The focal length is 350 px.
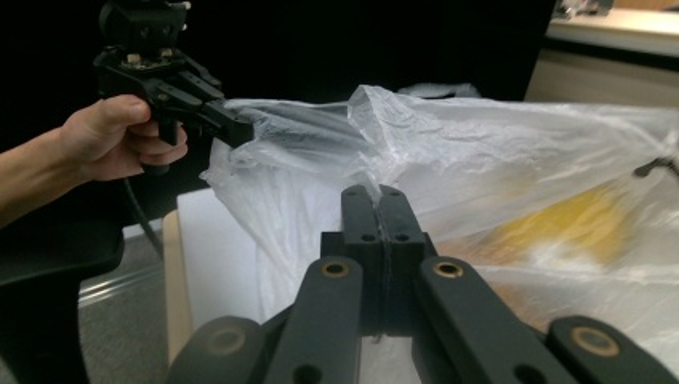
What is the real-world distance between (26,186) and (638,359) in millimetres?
424

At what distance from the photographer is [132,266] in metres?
1.35

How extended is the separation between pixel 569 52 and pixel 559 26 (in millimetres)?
277

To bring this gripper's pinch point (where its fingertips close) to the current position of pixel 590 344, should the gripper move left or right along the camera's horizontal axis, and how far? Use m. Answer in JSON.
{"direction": "right", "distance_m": 0.029}

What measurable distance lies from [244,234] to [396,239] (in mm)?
387

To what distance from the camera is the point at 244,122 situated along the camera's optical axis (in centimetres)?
24.1

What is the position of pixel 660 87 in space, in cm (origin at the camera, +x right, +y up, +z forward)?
(110.1, 35.8, 118.5)

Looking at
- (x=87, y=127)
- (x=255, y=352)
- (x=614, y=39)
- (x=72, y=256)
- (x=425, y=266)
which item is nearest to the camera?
(x=255, y=352)

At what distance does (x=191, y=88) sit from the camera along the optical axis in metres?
0.26

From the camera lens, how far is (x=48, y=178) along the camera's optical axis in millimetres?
315

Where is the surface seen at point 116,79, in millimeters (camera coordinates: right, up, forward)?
(-161, 81, 249)

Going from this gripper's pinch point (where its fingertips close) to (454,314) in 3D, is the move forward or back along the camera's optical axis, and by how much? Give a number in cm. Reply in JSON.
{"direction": "back", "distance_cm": 5.4}

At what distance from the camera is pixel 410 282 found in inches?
3.20

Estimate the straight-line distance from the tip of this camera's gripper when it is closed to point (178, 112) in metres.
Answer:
0.20

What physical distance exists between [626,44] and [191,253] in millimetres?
1391

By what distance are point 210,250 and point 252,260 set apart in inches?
2.29

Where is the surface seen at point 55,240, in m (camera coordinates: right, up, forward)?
(-0.296, -0.052, 0.361)

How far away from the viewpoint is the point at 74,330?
15.72 inches

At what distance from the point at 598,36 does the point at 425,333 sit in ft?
5.06

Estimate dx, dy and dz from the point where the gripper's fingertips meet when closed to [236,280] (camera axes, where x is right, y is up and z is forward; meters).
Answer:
(-0.121, -0.091, 0.266)

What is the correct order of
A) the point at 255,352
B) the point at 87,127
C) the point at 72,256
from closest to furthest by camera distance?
the point at 255,352, the point at 87,127, the point at 72,256

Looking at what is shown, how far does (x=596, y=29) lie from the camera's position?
1.30 meters

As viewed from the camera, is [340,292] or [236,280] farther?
[236,280]

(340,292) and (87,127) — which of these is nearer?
(340,292)

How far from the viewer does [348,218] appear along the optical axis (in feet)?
0.29

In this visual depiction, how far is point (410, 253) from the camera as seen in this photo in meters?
0.08

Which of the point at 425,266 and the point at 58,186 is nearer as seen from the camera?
the point at 425,266
